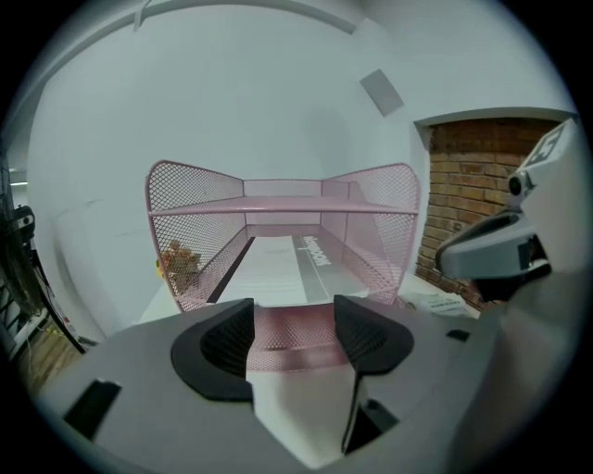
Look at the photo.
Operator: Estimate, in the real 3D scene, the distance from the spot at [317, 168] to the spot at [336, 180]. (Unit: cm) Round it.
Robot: Straight line: 28 cm.
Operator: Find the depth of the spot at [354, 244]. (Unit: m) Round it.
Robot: About 0.21 m from the camera.
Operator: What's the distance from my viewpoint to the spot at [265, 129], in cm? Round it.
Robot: That's 41 cm.
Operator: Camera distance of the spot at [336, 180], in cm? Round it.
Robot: Estimated at 28 cm.
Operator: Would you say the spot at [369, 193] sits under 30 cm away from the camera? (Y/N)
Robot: Y
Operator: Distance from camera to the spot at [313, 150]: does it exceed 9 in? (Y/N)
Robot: Y
